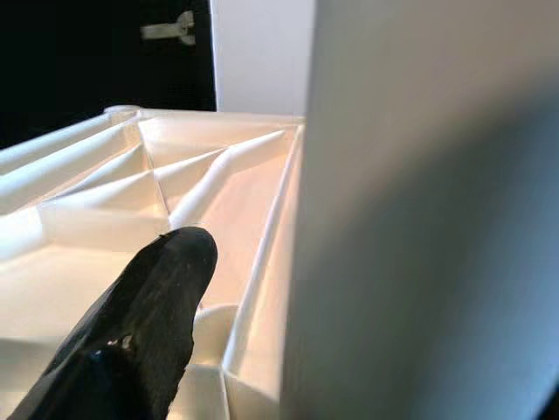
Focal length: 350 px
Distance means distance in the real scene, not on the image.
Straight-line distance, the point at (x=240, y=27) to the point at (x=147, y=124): 30.7 centimeters.
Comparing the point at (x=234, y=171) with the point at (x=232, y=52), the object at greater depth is the point at (x=232, y=52).
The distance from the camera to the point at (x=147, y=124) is 43.3 centimeters.
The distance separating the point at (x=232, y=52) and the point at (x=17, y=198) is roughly 50.1 centimeters.
